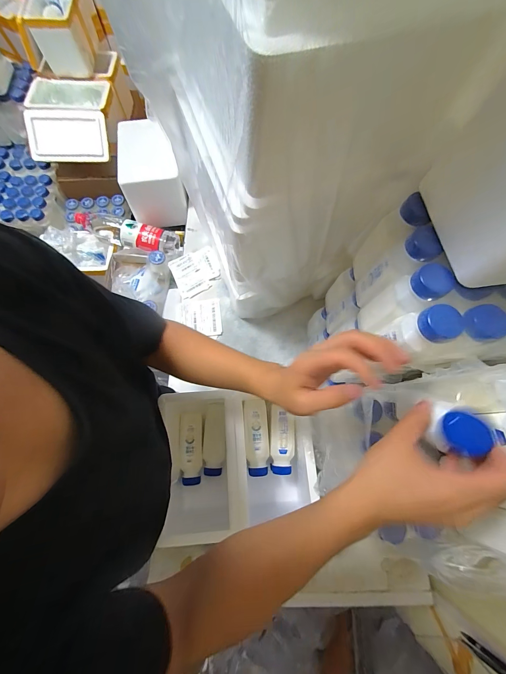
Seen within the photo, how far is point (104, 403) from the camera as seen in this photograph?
25.9 centimetres

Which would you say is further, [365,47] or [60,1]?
[60,1]

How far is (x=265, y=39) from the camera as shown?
189 millimetres

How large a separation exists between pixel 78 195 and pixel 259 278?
92.5 cm

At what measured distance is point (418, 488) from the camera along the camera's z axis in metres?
0.234

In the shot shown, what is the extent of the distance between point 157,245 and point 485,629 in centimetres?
118.8

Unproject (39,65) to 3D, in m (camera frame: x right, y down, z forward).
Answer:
(-0.697, -0.885, 0.872)

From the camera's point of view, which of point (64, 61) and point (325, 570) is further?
point (64, 61)

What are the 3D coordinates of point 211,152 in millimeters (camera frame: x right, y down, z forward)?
(-58, -262, 379)

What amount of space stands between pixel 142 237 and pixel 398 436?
2.795 ft

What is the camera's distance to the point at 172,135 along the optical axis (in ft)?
1.896

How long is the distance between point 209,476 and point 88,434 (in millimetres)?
448

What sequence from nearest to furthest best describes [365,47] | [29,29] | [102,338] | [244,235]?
1. [365,47]
2. [102,338]
3. [244,235]
4. [29,29]

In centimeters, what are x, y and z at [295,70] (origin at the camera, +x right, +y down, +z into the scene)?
(3.1, -19.1, 19.1)

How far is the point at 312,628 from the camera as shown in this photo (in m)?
1.022

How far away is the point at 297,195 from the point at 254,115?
0.108 m

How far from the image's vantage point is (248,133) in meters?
0.238

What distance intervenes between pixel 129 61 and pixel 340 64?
0.455 metres

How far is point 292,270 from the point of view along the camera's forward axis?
51.4 cm

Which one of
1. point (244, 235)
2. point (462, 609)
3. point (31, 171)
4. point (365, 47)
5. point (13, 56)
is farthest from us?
point (13, 56)

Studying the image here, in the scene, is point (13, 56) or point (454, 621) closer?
point (454, 621)

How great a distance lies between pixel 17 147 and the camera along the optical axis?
979mm

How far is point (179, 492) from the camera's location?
591 millimetres
